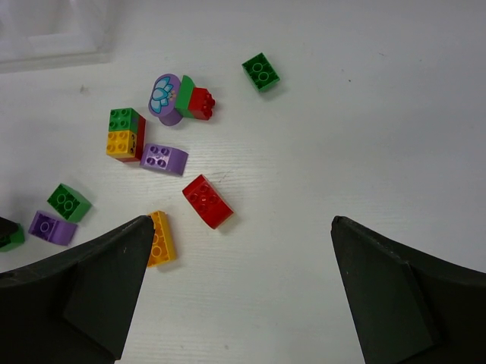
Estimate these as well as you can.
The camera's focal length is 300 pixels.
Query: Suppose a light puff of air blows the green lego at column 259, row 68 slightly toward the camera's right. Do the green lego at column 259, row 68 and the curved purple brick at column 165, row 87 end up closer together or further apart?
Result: further apart
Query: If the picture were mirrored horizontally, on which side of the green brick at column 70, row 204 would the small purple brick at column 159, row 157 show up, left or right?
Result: left
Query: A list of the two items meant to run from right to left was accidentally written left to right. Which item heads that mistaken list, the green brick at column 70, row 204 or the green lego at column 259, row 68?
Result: the green brick
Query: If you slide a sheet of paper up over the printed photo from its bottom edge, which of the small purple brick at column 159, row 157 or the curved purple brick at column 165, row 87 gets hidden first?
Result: the small purple brick
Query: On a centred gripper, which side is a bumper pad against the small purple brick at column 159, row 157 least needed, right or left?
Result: right
